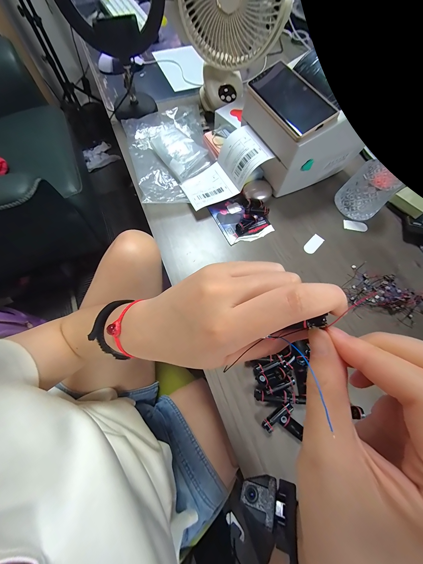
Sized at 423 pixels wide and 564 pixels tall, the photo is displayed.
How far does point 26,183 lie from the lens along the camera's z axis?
2.092 ft

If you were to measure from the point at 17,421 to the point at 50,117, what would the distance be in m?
1.426

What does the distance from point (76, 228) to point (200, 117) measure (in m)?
0.713

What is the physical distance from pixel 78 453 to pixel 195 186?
1.491 ft

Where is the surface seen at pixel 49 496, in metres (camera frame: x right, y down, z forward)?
(-0.133, 0.176, 0.171)

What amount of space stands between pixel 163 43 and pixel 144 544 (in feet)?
3.632

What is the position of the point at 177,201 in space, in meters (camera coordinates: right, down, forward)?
(-0.071, -0.166, 0.430)

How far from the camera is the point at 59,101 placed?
157.0 centimetres

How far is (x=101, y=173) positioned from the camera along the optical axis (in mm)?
1471

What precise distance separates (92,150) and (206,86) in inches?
52.65

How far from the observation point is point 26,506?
16.1 centimetres

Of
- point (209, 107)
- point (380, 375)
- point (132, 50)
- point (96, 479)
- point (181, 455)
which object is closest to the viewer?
point (380, 375)

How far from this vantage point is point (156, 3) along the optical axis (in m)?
0.390

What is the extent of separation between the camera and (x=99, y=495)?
0.185 metres

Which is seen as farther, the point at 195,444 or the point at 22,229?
the point at 22,229

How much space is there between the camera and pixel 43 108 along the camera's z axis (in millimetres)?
1061

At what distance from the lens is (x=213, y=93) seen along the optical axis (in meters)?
0.525

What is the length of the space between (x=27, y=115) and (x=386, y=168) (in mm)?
1546

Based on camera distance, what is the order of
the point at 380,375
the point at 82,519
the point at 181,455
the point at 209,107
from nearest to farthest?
the point at 380,375 < the point at 82,519 < the point at 181,455 < the point at 209,107

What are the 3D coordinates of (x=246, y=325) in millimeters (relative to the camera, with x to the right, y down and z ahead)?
(17, 21, 102)

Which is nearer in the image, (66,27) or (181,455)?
(181,455)

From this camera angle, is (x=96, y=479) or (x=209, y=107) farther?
(x=209, y=107)

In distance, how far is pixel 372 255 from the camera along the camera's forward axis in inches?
16.34
